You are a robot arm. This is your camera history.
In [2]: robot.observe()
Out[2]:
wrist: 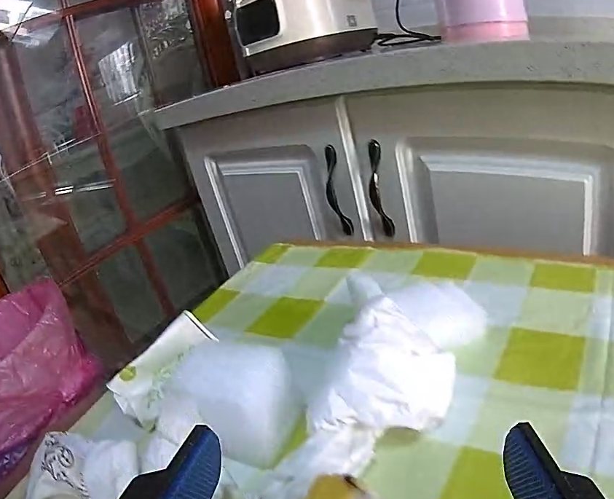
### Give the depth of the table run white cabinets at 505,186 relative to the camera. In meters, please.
0.44

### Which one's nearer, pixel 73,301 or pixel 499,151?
pixel 499,151

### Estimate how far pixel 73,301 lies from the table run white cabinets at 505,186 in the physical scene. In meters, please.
0.79

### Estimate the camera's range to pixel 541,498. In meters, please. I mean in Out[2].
0.07

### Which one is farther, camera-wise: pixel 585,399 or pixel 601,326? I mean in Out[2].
pixel 601,326

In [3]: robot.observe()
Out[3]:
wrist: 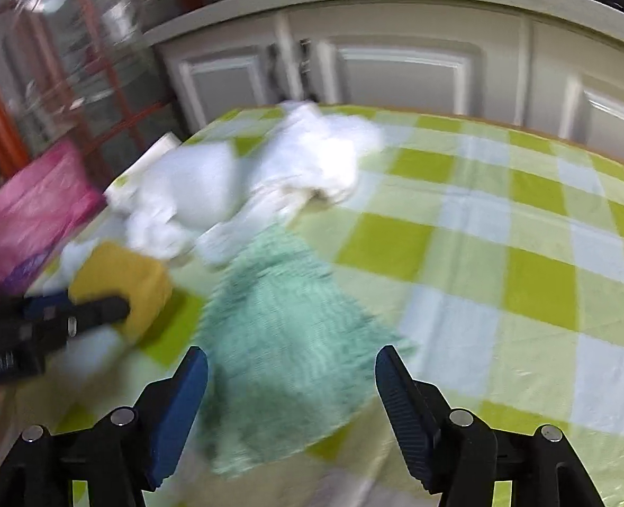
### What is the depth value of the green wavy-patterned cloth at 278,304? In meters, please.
0.18

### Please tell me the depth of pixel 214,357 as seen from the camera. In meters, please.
0.17

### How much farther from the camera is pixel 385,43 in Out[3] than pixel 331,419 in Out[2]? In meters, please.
0.18

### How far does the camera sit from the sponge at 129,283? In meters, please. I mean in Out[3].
0.17

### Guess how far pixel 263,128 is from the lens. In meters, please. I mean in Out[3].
0.41

